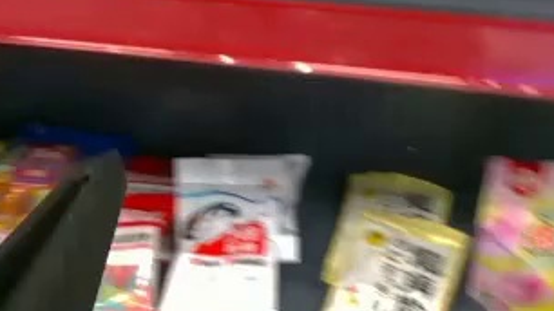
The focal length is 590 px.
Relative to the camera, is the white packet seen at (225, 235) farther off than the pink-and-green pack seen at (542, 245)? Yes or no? Yes.
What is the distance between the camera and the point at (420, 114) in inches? About 29.4 in.
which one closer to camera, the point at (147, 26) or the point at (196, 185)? The point at (147, 26).
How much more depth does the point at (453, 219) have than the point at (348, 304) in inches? About 4.9 in.
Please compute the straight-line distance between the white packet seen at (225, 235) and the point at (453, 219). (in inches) About 11.9 in.
